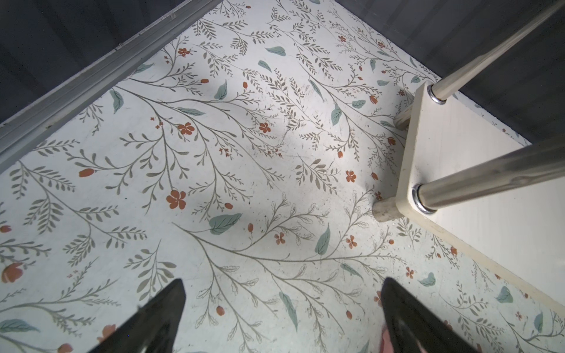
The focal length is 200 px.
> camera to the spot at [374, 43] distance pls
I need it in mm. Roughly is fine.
390 mm.
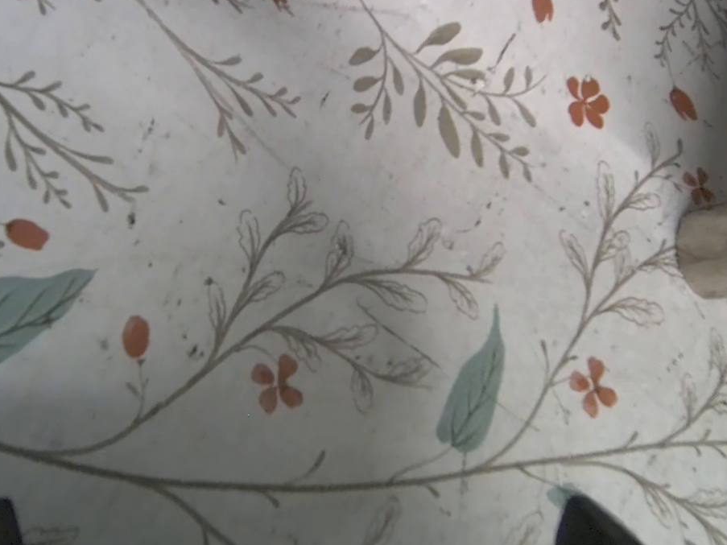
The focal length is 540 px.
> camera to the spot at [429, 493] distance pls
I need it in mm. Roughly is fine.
136 mm.
